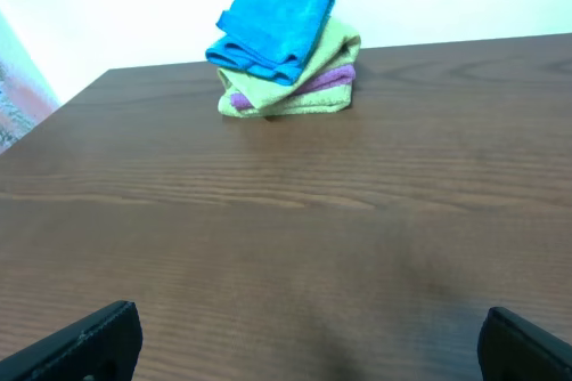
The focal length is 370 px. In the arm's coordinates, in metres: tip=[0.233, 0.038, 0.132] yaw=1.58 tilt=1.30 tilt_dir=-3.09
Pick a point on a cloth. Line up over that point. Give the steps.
Cloth: pixel (272, 22)
Spot straight below the gripper: below the picture
Error right in the picture: about -0.046 m
Error up in the picture: about 0.405 m
Picture right, in the arm's axes = (cos(yaw), sin(yaw)) = (cos(1.58), sin(1.58)) = (-0.009, 1.000)
Picture up, in the arm's axes = (-sin(yaw), cos(yaw)) = (-1.000, -0.009)
Move = error right * picture right + error up * picture up = -0.046 * (-0.009, 1.000) + 0.405 * (-1.000, -0.009) = (-0.405, -0.050) m
Goal = tip + move = (0.233, 0.038) + (-0.405, -0.050) = (-0.172, -0.012) m
Length of the move = sqrt((-0.405)^2 + (-0.050)^2) = 0.408 m
Already lined up (within 0.02 m)? 0.408 >= 0.02, so no
